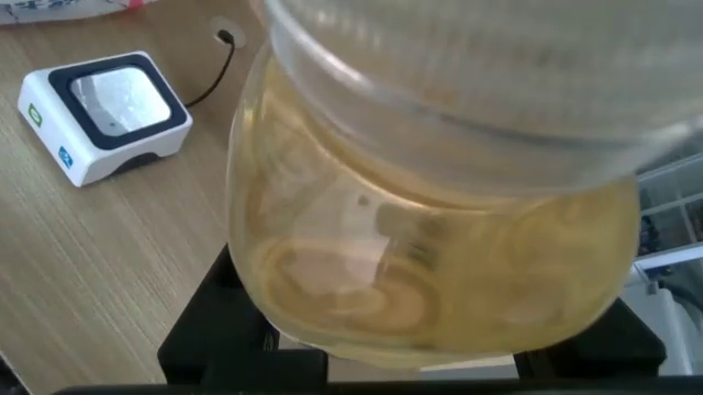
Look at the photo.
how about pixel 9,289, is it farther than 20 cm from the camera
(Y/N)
Y
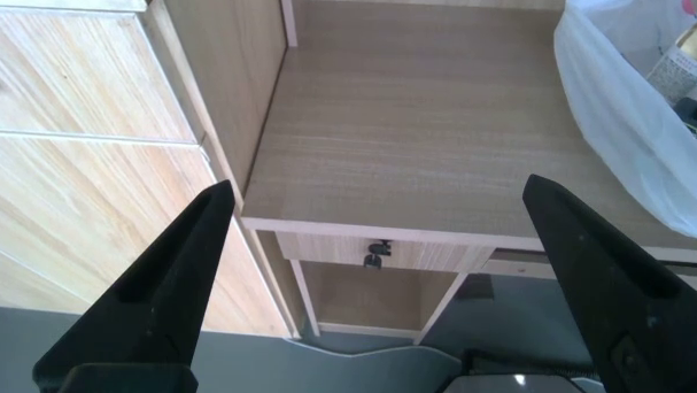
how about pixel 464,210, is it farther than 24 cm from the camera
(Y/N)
Y
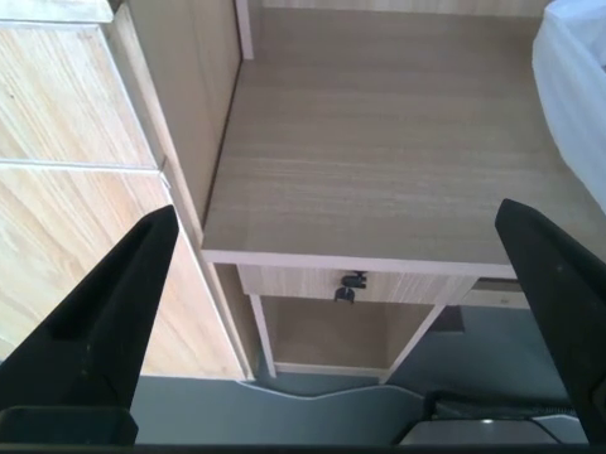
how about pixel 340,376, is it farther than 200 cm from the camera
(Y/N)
N
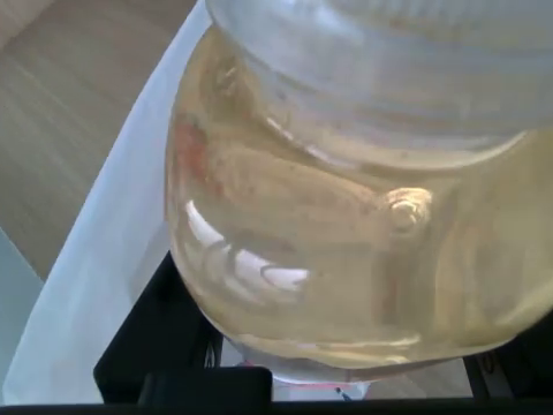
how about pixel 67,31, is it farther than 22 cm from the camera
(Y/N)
Y
